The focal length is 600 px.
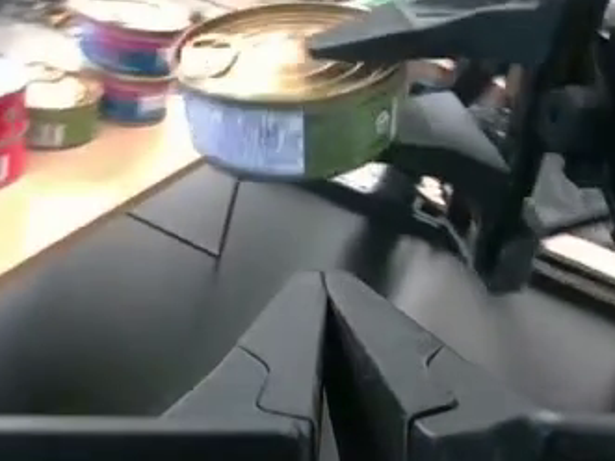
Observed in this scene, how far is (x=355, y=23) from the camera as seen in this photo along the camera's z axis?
0.206m

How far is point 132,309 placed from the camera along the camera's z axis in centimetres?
52.5

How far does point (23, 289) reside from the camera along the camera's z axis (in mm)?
511

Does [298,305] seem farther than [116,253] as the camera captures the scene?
No

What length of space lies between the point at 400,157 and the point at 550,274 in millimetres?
604

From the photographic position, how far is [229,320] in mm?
548

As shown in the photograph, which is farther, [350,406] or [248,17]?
[248,17]

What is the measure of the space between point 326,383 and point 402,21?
147mm

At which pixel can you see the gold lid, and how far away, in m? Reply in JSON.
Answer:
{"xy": [268, 51], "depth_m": 0.213}

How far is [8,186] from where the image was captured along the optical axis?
0.363 meters

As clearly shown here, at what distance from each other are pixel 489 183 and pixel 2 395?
0.364 metres

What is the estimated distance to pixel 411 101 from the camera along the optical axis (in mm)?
252

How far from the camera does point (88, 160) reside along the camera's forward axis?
417mm

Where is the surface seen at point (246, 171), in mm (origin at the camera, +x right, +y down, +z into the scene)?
(-21, -20, 206)

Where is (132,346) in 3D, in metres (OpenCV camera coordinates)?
(-0.143, 0.094, 0.489)

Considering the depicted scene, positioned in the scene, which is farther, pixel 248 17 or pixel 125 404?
pixel 125 404

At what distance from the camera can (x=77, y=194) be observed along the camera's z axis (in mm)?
380

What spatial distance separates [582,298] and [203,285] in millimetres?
468
